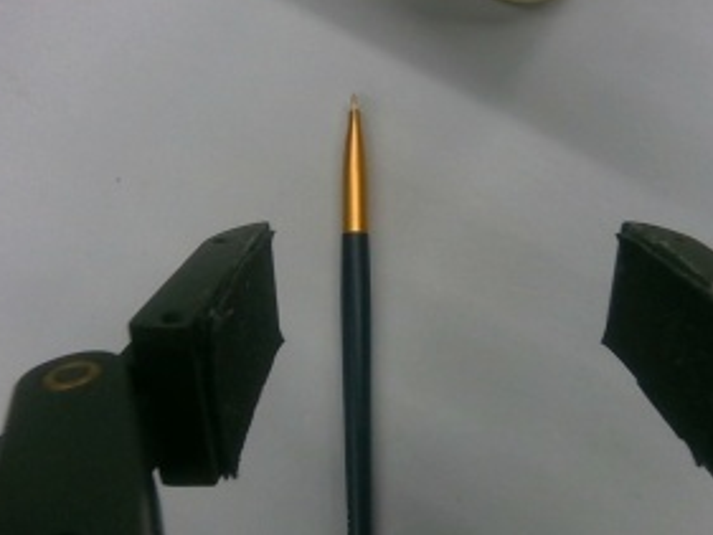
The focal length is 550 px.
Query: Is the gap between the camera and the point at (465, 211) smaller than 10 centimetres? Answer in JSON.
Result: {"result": false}
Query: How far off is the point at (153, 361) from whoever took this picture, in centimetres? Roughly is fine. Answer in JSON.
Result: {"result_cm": 7}
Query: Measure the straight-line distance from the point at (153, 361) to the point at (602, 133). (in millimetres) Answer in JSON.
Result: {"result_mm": 139}
